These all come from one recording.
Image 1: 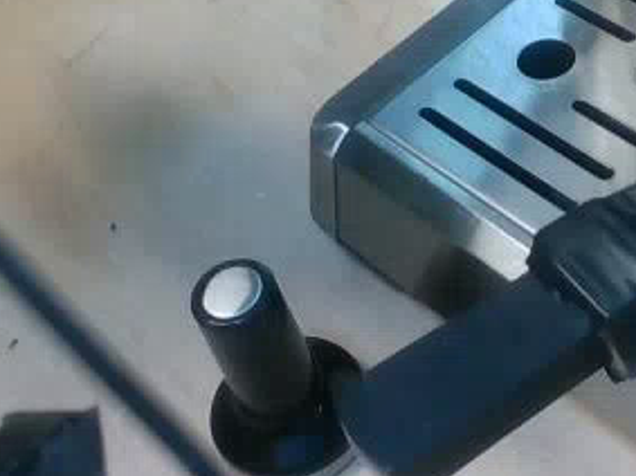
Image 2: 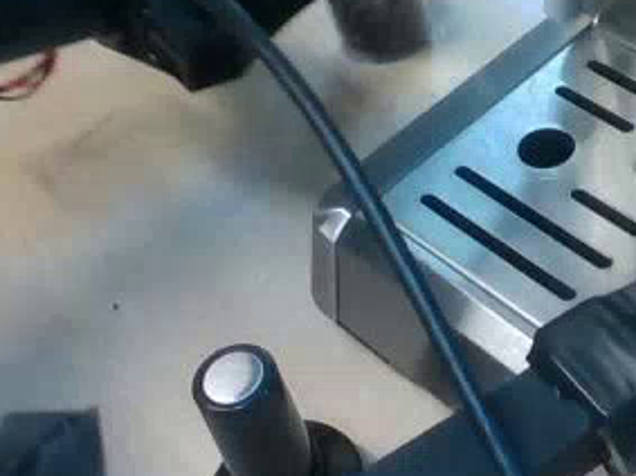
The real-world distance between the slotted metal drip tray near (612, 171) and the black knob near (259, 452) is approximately fourteen centimetres.
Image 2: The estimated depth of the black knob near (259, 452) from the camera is forty centimetres.
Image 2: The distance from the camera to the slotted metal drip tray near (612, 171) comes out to forty-three centimetres.
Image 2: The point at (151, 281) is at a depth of fifty-two centimetres.
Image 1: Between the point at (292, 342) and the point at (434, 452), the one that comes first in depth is the point at (434, 452).
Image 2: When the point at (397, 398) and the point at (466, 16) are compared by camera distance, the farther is the point at (466, 16).
